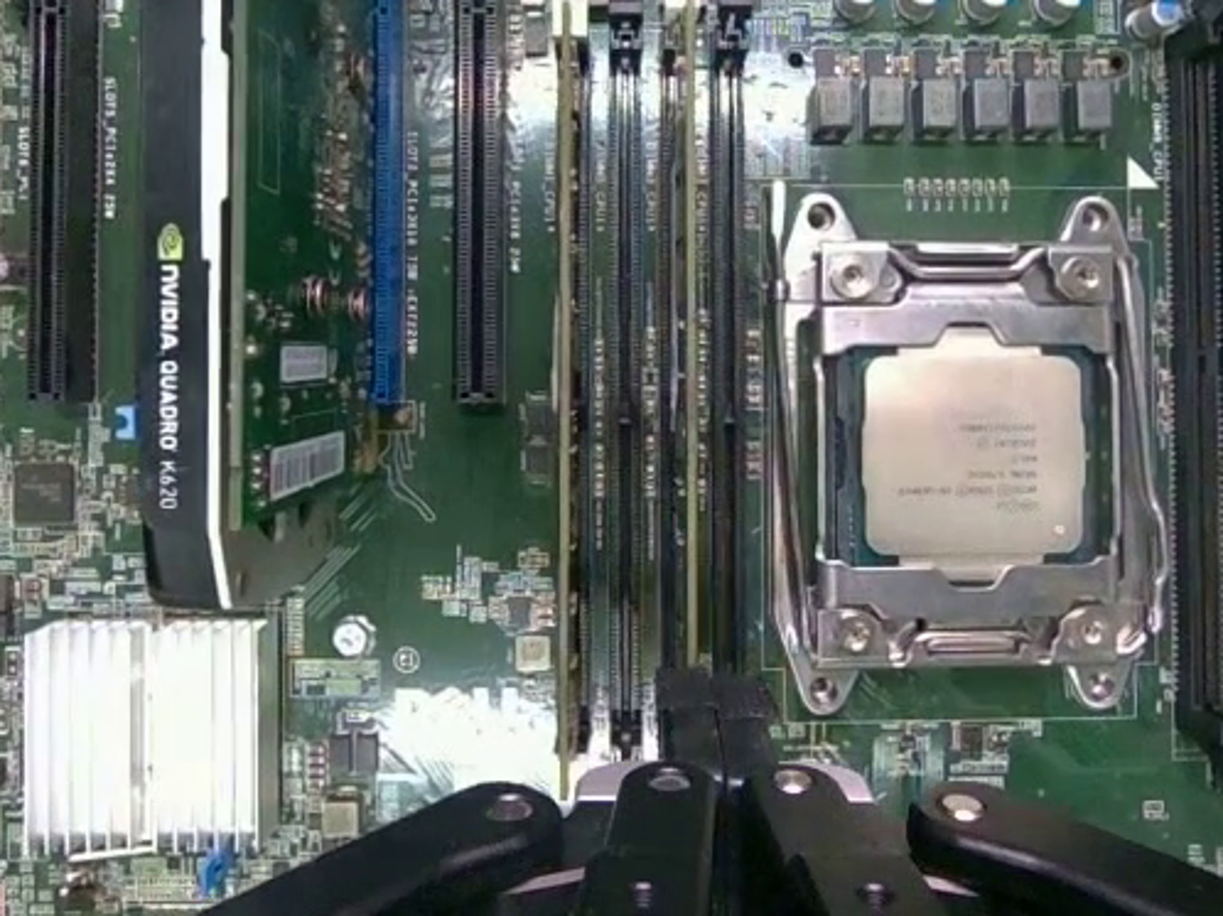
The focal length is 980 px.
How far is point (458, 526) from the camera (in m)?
0.193
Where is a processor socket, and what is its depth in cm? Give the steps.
Position in the image: (968, 453)
Edges: (974, 330), (974, 568)
Size in the image = 568 - 330 = 238 px
Physical size ≈ 4.6 cm
Distance from the camera = focal length · physical size / size in the image = 980 · 4.6 / 238 = 18.9 cm
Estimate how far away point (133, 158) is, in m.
0.193
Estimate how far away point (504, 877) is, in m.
0.096
